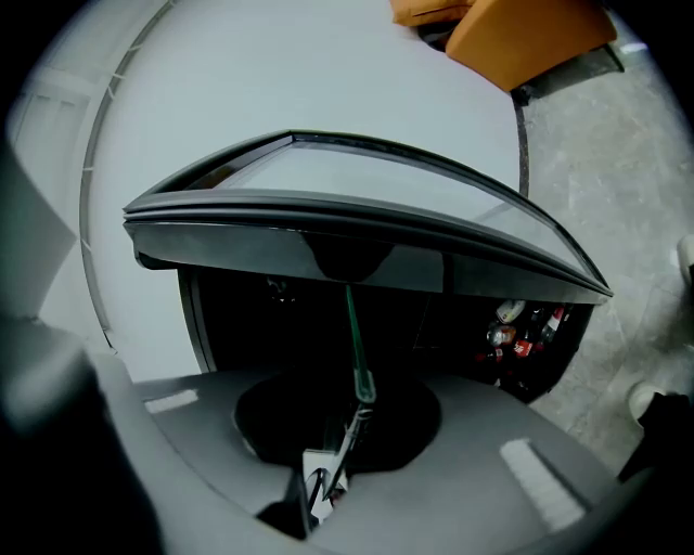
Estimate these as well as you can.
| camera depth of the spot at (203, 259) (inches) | 3.0 |
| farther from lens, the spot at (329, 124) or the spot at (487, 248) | spot at (329, 124) |
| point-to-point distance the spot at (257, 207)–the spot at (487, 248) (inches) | 4.8 |
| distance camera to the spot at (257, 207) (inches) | 2.6 |
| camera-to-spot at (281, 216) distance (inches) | 2.6 |
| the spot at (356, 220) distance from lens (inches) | 2.7 |
